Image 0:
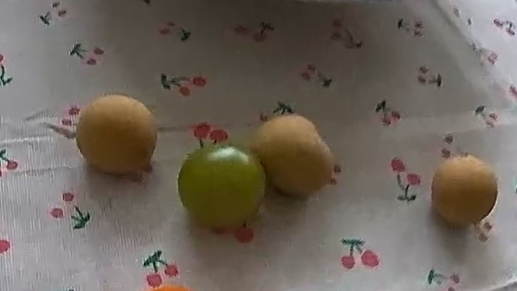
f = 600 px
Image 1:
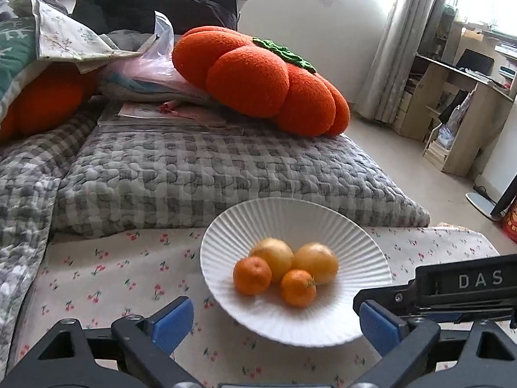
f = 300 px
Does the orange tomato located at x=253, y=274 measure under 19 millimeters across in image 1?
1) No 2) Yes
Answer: 1) No
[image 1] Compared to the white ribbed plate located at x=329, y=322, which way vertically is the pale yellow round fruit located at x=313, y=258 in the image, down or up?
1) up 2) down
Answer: 1) up
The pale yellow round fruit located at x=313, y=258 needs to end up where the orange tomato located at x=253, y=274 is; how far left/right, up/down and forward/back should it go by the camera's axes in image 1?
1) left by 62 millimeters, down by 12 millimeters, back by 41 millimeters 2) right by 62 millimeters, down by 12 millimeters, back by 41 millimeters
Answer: 1) left by 62 millimeters, down by 12 millimeters, back by 41 millimeters
